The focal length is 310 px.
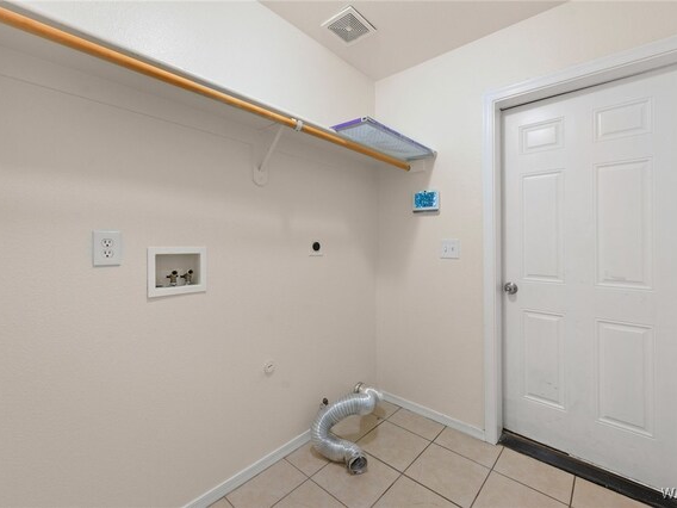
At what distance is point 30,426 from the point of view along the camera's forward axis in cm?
104

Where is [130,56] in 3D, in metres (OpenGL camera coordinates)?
(-0.66, 0.63, -1.02)

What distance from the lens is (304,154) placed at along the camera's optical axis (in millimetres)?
1834

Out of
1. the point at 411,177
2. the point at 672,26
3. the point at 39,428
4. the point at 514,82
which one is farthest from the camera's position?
the point at 411,177

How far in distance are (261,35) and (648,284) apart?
2248 mm

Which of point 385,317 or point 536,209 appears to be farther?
point 385,317

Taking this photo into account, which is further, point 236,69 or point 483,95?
point 483,95

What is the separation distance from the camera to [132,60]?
99cm

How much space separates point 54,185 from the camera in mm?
1074

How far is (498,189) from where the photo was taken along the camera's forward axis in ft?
6.02

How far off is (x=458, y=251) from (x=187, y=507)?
1880 mm

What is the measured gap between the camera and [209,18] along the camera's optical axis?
1384mm

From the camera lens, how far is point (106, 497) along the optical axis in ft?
3.84

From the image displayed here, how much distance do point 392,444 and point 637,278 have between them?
1.55 m

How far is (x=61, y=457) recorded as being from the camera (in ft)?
3.57

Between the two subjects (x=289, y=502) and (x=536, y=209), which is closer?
(x=289, y=502)

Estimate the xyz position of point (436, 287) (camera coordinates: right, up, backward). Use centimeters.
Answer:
(66, -22, -206)

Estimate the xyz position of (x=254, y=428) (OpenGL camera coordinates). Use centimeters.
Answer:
(-43, -89, -161)

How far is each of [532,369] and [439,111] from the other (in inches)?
66.3

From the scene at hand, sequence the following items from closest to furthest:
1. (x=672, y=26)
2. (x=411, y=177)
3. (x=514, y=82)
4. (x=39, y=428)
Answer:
(x=39, y=428) < (x=672, y=26) < (x=514, y=82) < (x=411, y=177)

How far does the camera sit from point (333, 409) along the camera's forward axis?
5.86 ft

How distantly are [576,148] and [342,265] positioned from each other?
1.47 meters

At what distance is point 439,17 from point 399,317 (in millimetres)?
1835
